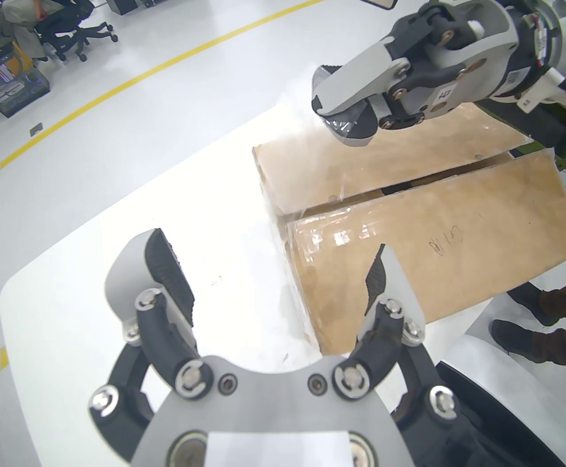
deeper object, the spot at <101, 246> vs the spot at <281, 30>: The spot at <281, 30>
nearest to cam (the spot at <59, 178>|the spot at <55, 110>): The spot at <59, 178>
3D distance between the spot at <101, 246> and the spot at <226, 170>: 30cm
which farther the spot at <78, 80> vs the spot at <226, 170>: The spot at <78, 80>
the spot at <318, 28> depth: 178cm
